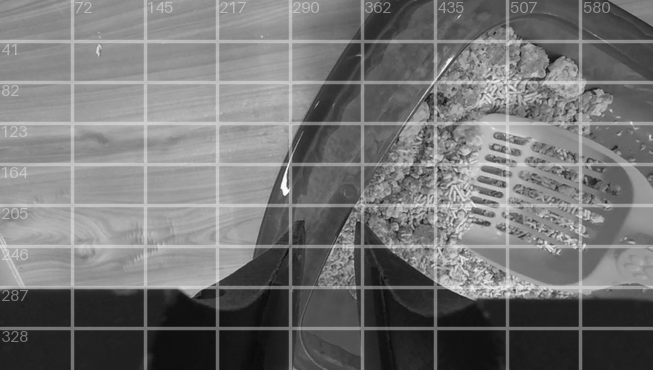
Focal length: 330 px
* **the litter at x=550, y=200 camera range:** 0.254 meters
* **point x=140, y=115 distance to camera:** 0.242 meters
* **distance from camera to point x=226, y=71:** 0.232 meters
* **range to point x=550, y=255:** 0.253 meters
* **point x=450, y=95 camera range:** 0.218 meters
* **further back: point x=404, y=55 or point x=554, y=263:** point x=554, y=263
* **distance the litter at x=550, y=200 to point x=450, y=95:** 0.121 meters
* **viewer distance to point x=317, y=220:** 0.142 meters
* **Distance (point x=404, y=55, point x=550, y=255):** 0.213 meters
